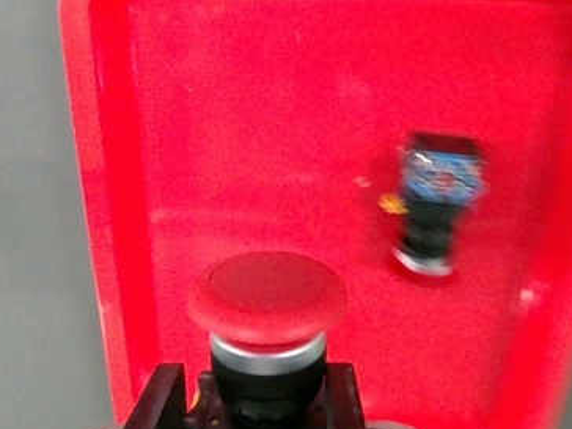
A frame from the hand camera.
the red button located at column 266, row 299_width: 0.038 m
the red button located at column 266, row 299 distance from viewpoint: 0.147 m
